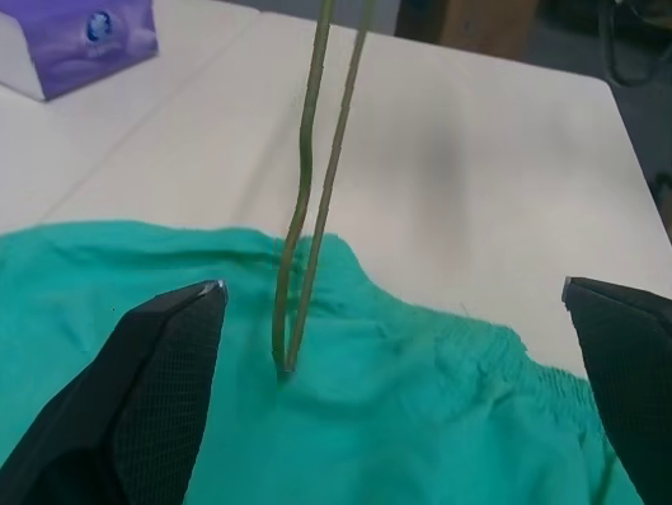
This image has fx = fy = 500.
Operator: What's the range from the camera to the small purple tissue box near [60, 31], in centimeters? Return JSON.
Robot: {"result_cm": 37.3}
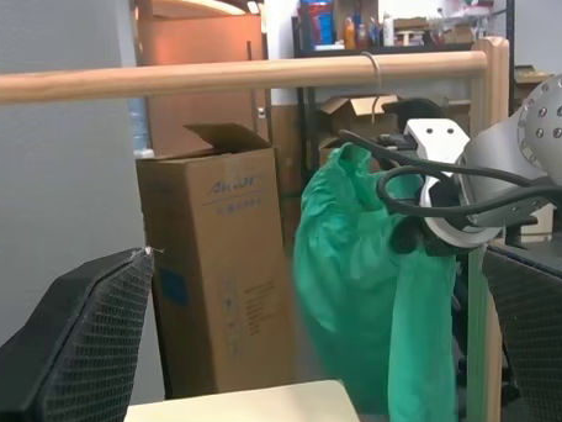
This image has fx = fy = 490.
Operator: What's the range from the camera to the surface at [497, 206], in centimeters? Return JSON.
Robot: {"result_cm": 28.1}
